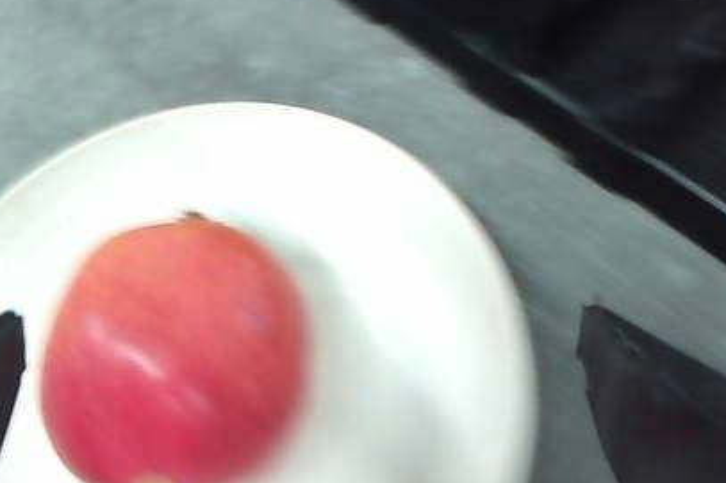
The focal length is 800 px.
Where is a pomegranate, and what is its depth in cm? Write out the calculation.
Pixel: (175, 344)
Edge pixels: (56, 321), (298, 402)
Span in pixels = √((298 − 56)² + (402 − 321)²) = 255 px
True span ≈ 6.9 cm
Distance = focal length × true span ÷ span in pixels = 800 × 6.9 ÷ 255 = 21.6 cm
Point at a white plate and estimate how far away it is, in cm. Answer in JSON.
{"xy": [398, 474], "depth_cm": 24.3}
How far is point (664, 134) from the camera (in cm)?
27.1
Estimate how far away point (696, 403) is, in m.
0.09
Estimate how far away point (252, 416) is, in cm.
20.5
